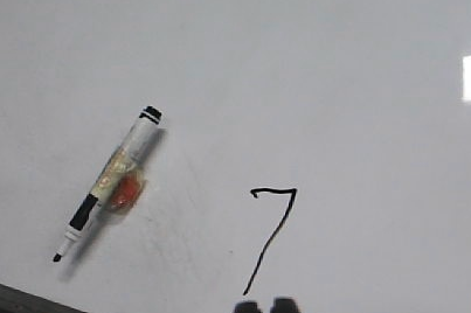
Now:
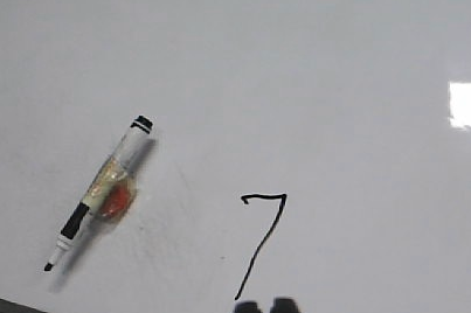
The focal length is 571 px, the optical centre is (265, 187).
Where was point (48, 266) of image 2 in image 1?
[57, 257]
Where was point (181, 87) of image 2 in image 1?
[190, 76]
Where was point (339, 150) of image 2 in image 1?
[350, 144]
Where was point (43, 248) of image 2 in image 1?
[52, 238]
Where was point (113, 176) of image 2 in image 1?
[122, 167]
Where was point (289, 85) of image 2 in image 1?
[299, 77]
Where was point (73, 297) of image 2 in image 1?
[81, 287]
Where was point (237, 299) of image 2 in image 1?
[245, 294]
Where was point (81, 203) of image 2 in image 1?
[89, 194]
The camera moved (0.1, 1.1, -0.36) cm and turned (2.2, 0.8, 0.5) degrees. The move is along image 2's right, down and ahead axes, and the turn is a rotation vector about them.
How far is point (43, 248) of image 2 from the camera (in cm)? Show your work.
Match in image 1: (52, 238)
Lens distortion: small
Without the rotation = (52, 238) rotated by (-2.2, -0.8, -0.5) degrees = (42, 262)
Shift in y = 262 - 248 = 14 px
Pixels from centre = 262 - 187 = 75 px
Depth = (focal length × move down - pixels from centre × move ahead) / shift = (571 × 1.1 - 75 × (-0.36)) / 14 = (628.1 - (-27)) / 14 = 655.1 / 14 = 46.8 cm
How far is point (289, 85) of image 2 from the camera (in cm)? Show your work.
Match in image 1: (299, 77)
Lens distortion: small
Without the rotation = (299, 77) rotated by (-2.2, -0.8, -0.5) degrees = (290, 99)
Shift in y = 99 - 85 = 14 px
Pixels from centre = 99 - 187 = -88 px
Depth = (focal length × move down - pixels from centre × move ahead) / shift = (571 × 1.1 - (-88) × (-0.36)) / 14 = (628.1 - 31.68) / 14 = 596.42 / 14 = 42.6 cm
